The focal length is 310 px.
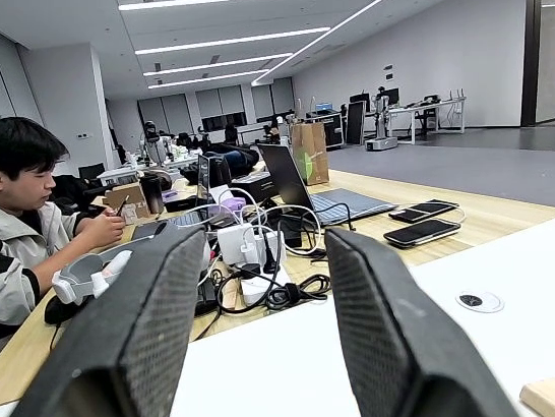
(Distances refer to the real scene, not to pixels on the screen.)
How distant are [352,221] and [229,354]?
56.6 cm

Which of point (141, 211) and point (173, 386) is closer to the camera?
point (173, 386)

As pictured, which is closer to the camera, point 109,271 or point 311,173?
point 109,271

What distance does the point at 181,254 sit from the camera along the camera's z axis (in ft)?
0.254

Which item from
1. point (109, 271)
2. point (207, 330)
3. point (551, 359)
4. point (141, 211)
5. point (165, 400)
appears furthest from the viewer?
point (141, 211)

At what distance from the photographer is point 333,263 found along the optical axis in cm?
9.0

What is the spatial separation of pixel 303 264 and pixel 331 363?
30.1cm

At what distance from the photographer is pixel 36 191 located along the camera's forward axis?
0.854 meters

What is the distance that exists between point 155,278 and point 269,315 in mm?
458

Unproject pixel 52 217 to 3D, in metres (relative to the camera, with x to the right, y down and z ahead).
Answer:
(-0.743, 0.029, 0.992)

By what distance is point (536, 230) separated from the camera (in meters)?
0.640

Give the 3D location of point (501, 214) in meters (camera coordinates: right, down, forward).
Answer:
(0.539, 0.015, 0.765)

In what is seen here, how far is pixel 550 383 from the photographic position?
0.288m

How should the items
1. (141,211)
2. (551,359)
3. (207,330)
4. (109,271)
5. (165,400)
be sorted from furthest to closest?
(141,211) > (109,271) > (207,330) > (551,359) > (165,400)

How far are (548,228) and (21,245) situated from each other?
1.275 meters

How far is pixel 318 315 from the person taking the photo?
0.470 meters

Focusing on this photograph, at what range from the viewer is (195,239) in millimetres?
88

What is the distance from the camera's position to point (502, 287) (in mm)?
478

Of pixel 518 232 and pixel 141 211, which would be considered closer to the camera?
pixel 518 232

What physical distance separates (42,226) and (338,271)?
1161mm

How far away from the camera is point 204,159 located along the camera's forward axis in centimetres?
117.6

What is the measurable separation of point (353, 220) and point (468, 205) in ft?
0.986

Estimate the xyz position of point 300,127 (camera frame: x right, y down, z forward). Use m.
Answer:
(0.104, -0.370, 1.441)
